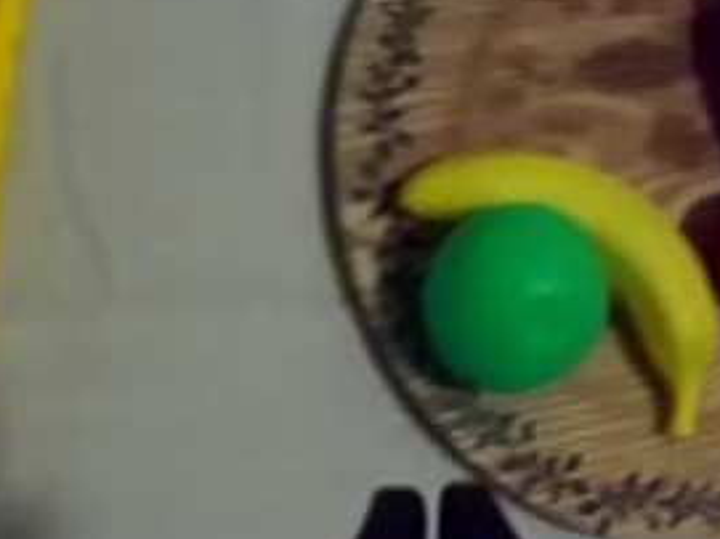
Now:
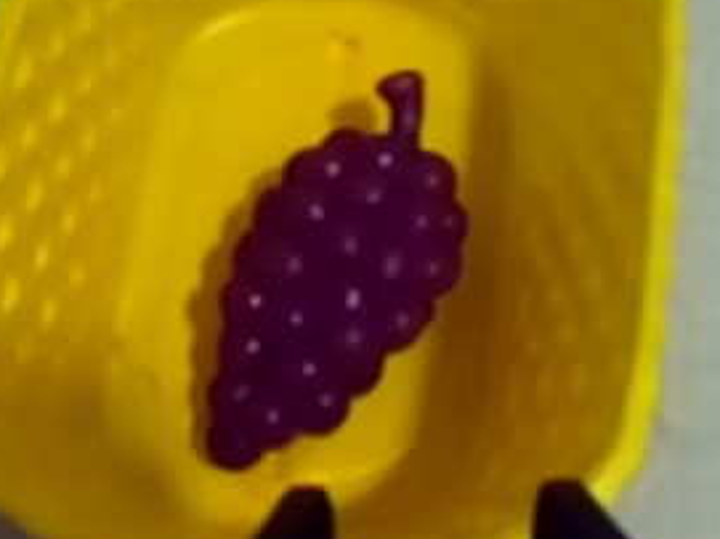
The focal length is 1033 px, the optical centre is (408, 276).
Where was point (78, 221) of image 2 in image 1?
out of view
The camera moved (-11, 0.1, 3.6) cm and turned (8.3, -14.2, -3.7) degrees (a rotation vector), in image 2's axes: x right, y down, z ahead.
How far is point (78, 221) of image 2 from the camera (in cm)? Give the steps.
In image 1: out of view, so can't triangulate
Depth by eye ≈ 32.3 cm
